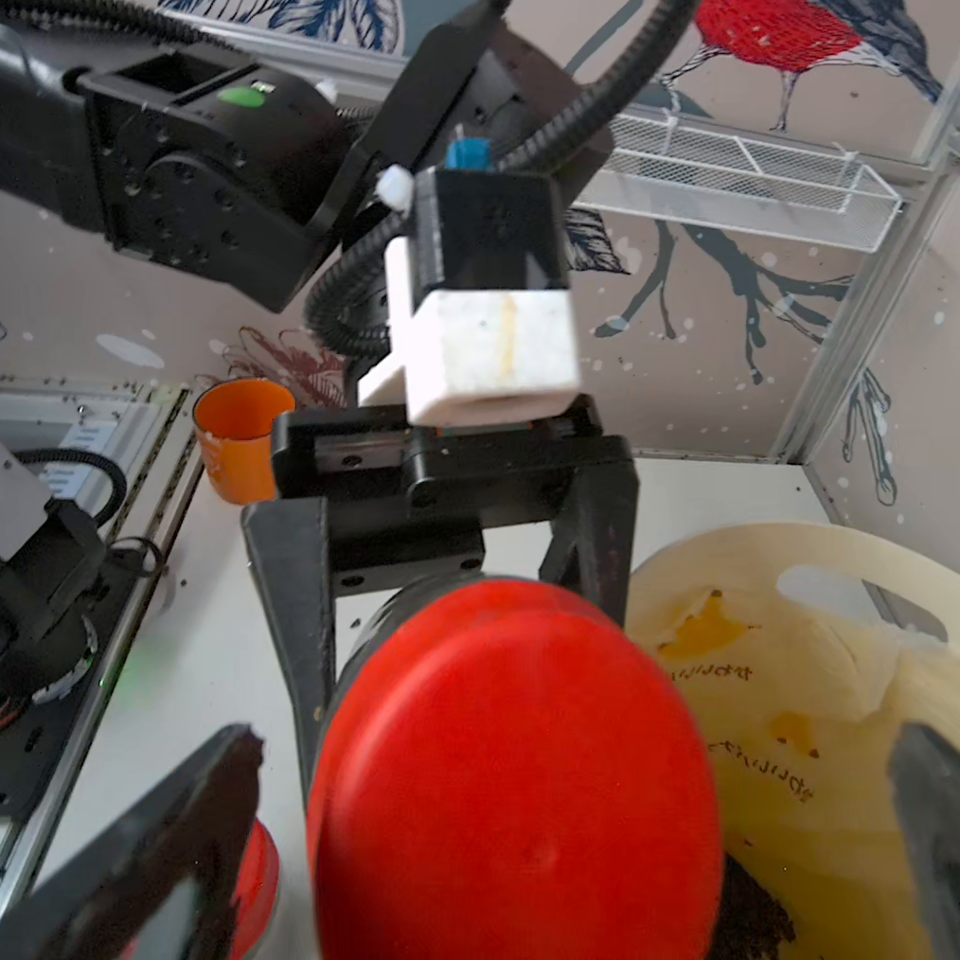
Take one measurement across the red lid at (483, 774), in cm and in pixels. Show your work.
Real size: about 6.2 cm
Endpoints: (316, 774), (710, 774)
Size in pixels = 710 - 316 = 394 px
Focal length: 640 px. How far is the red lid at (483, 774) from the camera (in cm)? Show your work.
Depth = focal length * real size / size in pixels = 640 * 6.2 / 394 = 10.1 cm
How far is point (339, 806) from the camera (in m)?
0.091
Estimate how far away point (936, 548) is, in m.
0.669
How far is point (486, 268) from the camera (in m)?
0.135
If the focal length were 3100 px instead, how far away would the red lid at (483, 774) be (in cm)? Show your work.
Depth = focal length * real size / size in pixels = 3100 * 6.2 / 394 = 48.8 cm
